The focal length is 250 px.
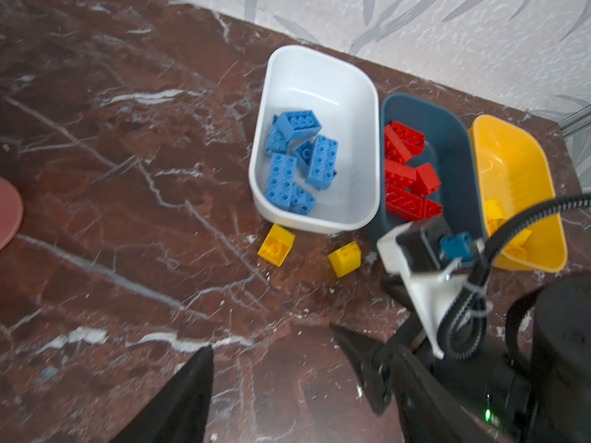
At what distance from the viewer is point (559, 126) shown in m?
0.606

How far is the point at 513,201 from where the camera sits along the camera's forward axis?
1.519 feet

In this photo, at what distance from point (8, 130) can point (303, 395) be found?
0.431m

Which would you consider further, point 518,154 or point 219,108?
point 518,154

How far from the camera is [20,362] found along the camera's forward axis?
23.0 centimetres

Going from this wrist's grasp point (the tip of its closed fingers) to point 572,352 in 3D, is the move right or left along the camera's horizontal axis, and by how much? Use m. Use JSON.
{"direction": "right", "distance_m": 0.115}

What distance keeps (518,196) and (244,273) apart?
1.702ft

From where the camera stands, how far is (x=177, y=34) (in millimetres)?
381

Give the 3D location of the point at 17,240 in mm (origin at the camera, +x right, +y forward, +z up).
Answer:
(-280, 256, -18)

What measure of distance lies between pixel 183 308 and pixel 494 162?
59.6 cm

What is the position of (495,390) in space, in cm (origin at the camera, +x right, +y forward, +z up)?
(13.2, 16.0, -10.4)

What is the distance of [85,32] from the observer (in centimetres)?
34.2

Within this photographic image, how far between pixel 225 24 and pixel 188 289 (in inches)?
15.70

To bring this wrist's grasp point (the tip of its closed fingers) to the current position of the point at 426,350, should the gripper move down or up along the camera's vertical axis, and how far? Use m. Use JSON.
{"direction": "down", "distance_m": 0.040}

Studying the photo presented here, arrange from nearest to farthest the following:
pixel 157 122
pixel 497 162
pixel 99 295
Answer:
pixel 99 295, pixel 157 122, pixel 497 162

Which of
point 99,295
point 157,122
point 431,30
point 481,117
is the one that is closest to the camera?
point 99,295

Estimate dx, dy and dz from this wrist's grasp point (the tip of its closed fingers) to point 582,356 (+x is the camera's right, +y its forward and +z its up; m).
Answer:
(0.117, 0.005, -0.003)

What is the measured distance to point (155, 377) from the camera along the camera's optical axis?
9.90 inches

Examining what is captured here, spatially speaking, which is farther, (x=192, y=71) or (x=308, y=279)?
(x=192, y=71)

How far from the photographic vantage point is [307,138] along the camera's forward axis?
0.375 meters

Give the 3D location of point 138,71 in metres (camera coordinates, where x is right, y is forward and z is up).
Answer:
(-0.216, 0.345, 0.193)

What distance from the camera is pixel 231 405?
261 millimetres

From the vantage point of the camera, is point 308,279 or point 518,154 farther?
point 518,154

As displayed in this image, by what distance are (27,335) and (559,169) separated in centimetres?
93.3

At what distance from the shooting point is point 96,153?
0.300 metres

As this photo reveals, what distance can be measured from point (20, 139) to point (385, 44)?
57.0 centimetres

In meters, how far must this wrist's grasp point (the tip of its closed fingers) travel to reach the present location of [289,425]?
0.234
